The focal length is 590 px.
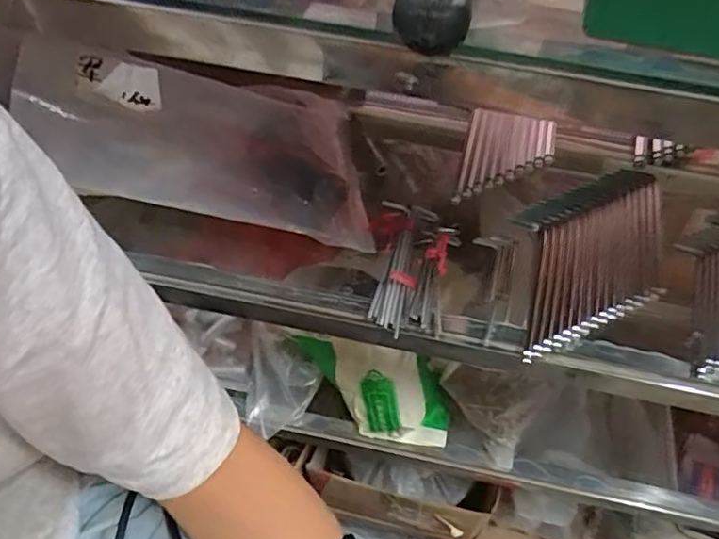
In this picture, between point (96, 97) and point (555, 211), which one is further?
point (555, 211)

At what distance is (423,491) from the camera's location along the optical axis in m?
0.70

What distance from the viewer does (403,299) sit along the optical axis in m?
0.42

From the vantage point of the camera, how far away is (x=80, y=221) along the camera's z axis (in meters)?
0.27

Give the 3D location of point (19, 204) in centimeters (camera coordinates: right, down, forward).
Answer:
(-13.4, -2.5, 24.1)

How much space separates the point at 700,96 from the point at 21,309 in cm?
29.1

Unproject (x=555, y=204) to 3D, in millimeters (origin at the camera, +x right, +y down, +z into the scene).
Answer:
(164, -53, 486)

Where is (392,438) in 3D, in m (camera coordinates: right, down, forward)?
(0.033, 0.169, 0.574)

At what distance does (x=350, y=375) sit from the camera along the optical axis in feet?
1.85

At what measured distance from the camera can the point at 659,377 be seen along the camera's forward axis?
15.30 inches

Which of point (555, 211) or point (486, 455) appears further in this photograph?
point (486, 455)

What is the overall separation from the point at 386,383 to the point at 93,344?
31.7 cm

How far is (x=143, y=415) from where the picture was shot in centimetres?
28.9

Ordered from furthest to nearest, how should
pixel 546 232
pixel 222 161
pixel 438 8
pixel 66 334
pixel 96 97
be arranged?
pixel 546 232 → pixel 222 161 → pixel 96 97 → pixel 66 334 → pixel 438 8

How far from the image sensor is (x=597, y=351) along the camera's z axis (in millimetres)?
400

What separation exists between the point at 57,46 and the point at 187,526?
0.976 feet

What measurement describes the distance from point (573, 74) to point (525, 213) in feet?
0.82

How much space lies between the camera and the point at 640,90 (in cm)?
24.0

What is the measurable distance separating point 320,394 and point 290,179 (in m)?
0.25

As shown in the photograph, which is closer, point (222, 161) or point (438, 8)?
point (438, 8)

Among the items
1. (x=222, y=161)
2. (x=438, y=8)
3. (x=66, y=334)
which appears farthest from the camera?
(x=222, y=161)

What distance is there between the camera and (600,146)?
0.54 metres

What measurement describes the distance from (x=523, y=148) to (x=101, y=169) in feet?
1.11
